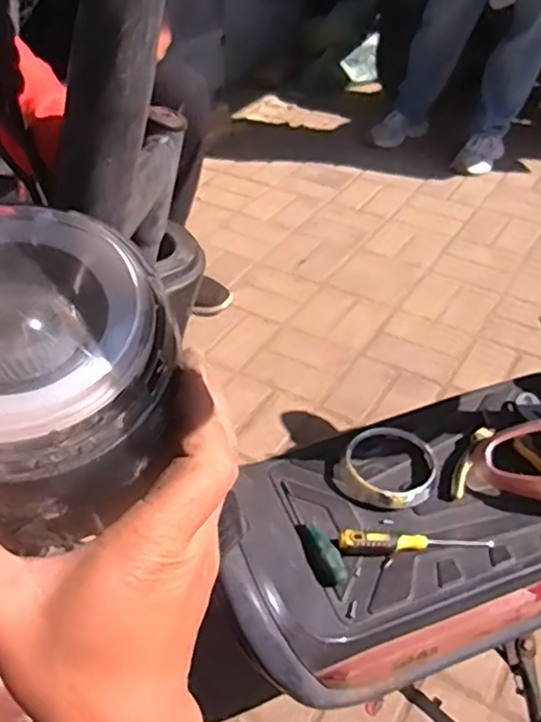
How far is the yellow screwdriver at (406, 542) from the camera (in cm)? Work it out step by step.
Opposite edges: (336, 538), (493, 549)
True size across the line of sight ≈ 17.0 cm
Size in the image = √((493 − 336)² + (549 − 538)²) = 157 px
Focal length ≈ 640 px
Distance from the camera = focal length × true size / size in the image = 640 × 17.0 / 157 = 69.3 cm
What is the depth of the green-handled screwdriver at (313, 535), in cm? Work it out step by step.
Opposite edges: (287, 484), (338, 594)
True size across the line of sight ≈ 13.5 cm
Size in the image = √((338 − 287)² + (594 − 484)²) = 121 px
Distance from the camera = focal length × true size / size in the image = 640 × 13.5 / 121 = 71.4 cm
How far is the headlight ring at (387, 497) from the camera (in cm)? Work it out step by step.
Opposite edges: (333, 468), (438, 468)
True size across the line of sight ≈ 12.5 cm
Size in the image = 438 − 333 = 105 px
Distance from the camera = focal length × true size / size in the image = 640 × 12.5 / 105 = 76.2 cm
